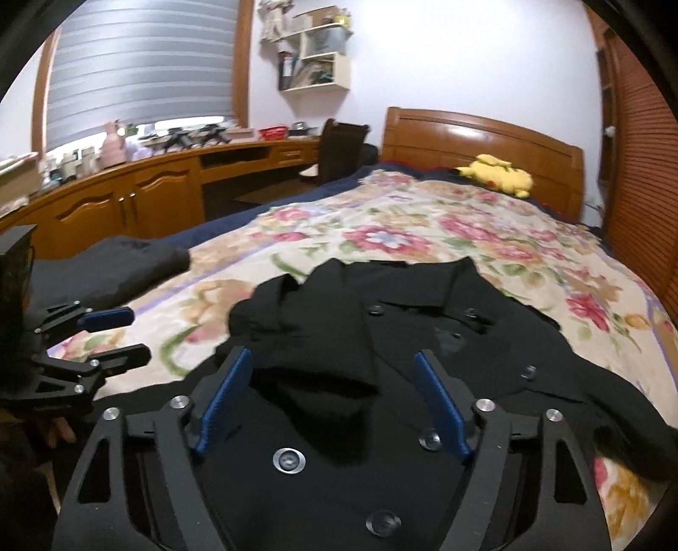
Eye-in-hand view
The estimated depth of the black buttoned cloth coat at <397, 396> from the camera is 23.9 cm.
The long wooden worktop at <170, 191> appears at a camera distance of 95.2 cm.
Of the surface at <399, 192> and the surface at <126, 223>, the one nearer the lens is the surface at <126, 223>.
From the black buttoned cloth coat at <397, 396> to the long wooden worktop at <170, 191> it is 118.0 cm.
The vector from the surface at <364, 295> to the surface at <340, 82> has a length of 191.6 cm.
